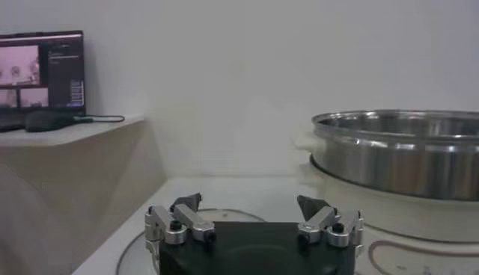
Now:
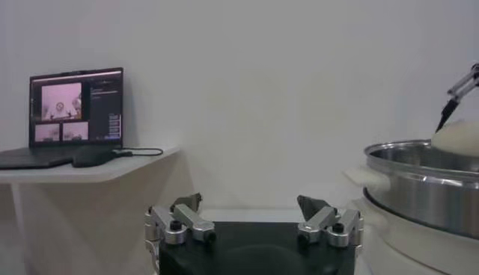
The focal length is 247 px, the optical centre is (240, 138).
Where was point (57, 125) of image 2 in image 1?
[13, 91]
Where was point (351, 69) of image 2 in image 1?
[317, 39]
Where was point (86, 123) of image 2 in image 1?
[46, 89]
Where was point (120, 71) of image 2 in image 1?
[80, 34]
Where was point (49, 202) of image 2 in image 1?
[11, 172]
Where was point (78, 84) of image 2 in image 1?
[35, 47]
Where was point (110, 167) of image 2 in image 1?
[65, 132]
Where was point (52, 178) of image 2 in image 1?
[1, 143]
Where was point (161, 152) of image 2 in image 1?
[123, 118]
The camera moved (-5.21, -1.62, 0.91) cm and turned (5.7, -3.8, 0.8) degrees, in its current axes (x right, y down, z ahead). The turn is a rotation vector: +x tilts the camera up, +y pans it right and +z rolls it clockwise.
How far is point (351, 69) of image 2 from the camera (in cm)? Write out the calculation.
Same point in image 1: (317, 39)
Lens distortion: small
With the camera's turn undone = (317, 39) rotated by (-5.7, 3.8, -0.8) degrees = (331, 63)
Shift in x = 331 - 351 = -20 px
Pixels from centre = 331 - 240 = 91 px
Depth = (focal length * move right - pixels from centre * move ahead) / shift = (247 * (-5.21) - 91 * 0.91) / (-20) = (-1286.87 - 82.81) / (-20) = -1369.68 / (-20) = 68.5 cm
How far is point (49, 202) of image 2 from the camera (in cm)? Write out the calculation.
Same point in image 1: (11, 172)
Lens distortion: small
With the camera's turn undone = (11, 172) rotated by (-5.7, 3.8, -0.8) degrees = (37, 198)
Shift in x = 37 - 49 = -12 px
Pixels from centre = 37 - 240 = -203 px
Depth = (focal length * move right - pixels from centre * move ahead) / shift = (247 * (-5.21) - (-203) * 0.91) / (-12) = (-1286.87 - (-184.73)) / (-12) = -1102.14 / (-12) = 91.8 cm
